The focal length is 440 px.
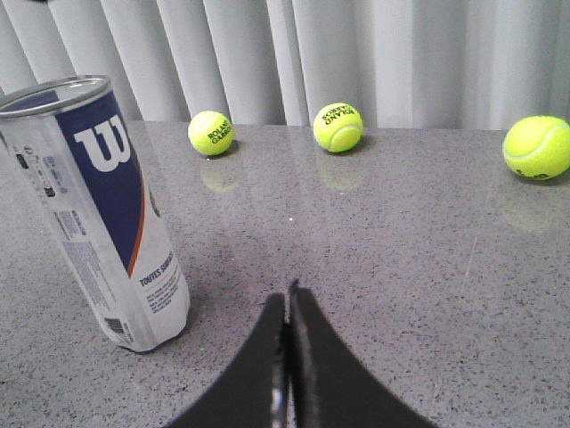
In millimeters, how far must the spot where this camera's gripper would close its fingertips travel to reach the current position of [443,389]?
217

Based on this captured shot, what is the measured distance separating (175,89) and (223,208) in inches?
16.21

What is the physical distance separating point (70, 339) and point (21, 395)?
0.057 m

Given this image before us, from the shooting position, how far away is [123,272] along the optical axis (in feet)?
1.034

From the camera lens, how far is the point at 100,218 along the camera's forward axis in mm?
291

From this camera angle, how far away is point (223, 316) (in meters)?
0.379

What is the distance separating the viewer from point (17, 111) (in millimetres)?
264

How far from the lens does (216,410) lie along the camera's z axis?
6.5 cm

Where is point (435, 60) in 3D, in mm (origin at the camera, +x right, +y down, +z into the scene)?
(209, -196, 604)

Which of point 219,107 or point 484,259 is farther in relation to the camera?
point 219,107

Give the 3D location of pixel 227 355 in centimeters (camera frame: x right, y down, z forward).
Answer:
(-4.2, 11.7, 34.1)

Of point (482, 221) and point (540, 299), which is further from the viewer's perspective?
point (482, 221)

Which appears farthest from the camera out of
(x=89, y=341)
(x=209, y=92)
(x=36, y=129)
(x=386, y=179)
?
(x=209, y=92)

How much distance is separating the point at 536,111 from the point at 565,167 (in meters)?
0.160

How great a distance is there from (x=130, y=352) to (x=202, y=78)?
553 mm

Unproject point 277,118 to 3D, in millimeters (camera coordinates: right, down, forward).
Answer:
(-9, -151, 776)

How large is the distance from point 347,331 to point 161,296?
0.482ft

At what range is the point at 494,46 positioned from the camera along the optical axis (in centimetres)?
57.3

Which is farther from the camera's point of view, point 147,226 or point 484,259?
point 484,259

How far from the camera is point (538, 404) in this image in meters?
0.268

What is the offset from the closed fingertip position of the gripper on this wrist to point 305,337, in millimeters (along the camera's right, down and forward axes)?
(2, -5, -29)

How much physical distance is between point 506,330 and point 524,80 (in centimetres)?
37.9

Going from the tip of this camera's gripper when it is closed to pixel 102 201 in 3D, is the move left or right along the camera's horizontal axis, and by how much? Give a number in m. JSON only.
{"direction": "left", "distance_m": 0.120}

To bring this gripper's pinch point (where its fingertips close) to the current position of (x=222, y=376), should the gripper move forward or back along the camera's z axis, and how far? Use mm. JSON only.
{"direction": "back", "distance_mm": 41}

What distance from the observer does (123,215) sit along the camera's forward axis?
300 mm

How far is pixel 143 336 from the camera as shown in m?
0.347

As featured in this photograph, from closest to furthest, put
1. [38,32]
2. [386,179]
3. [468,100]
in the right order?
[386,179], [468,100], [38,32]
